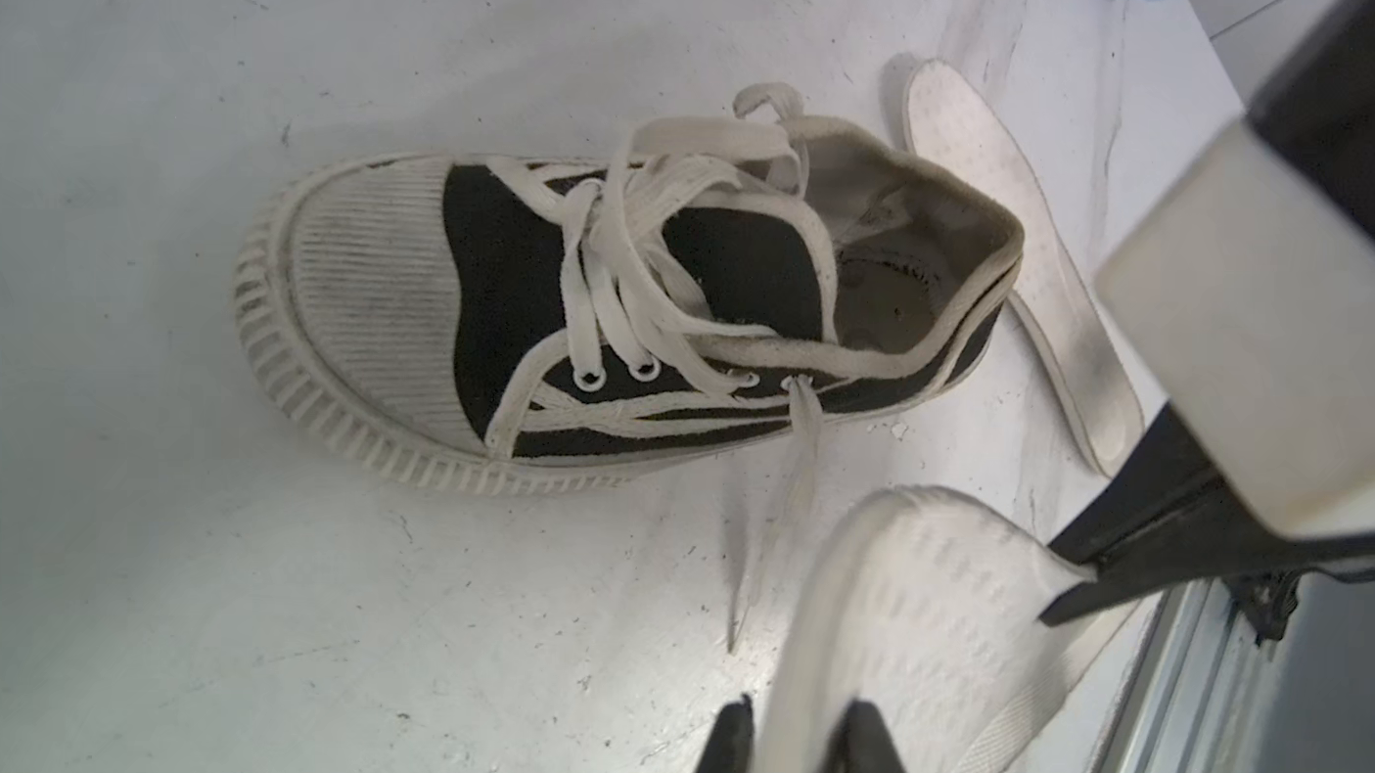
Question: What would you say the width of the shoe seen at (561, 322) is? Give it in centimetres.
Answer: 8.7

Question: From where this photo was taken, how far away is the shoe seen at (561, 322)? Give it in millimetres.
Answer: 175

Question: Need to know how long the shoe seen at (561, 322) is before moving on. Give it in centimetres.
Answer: 23.0

